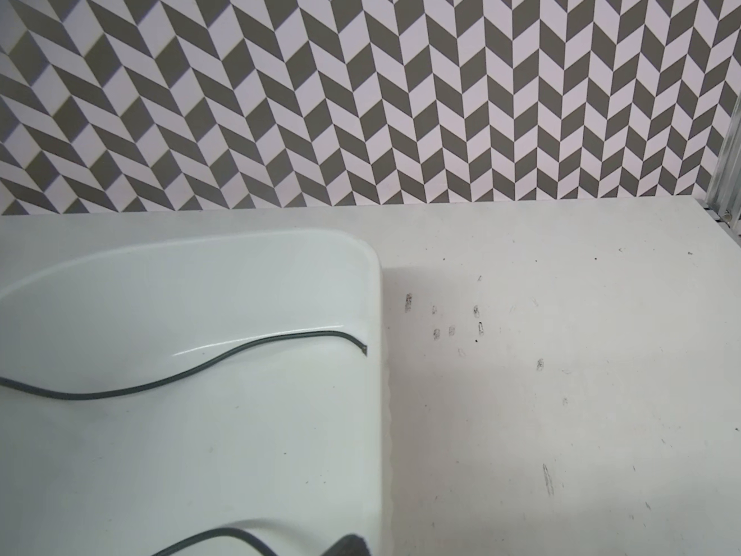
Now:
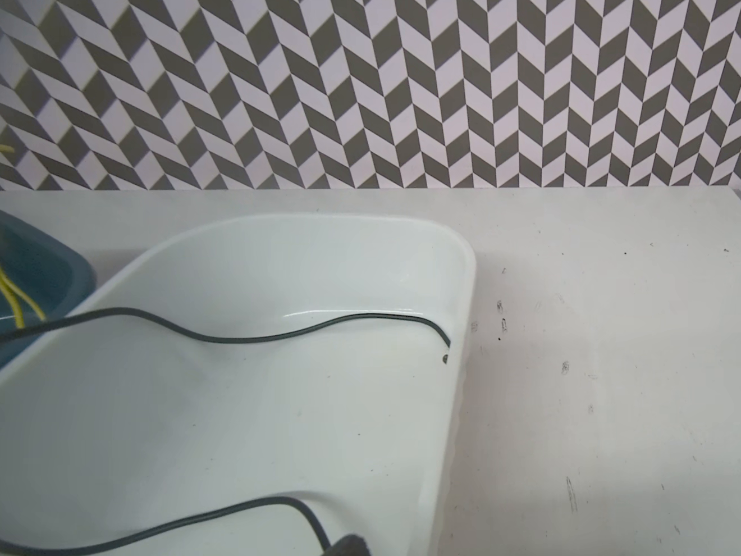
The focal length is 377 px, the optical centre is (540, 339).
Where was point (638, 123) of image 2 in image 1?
[604, 139]
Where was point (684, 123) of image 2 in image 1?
[646, 138]
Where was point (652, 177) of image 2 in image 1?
[619, 189]
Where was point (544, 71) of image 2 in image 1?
[513, 92]
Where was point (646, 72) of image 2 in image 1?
[609, 92]
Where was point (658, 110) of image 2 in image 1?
[621, 126]
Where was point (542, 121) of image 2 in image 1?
[514, 138]
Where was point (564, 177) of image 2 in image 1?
[537, 190]
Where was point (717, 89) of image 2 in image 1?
[675, 107]
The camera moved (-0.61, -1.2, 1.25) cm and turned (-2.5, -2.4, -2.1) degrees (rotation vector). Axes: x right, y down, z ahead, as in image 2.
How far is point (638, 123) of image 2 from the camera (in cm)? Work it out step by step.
Match in image 1: (604, 139)
Lens distortion: small, but non-square pixels can throw off triangulation
Estimated depth: about 41.1 cm
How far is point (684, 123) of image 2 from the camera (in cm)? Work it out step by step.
Match in image 1: (646, 138)
Lens distortion: small, but non-square pixels can throw off triangulation
Estimated depth: about 41.5 cm
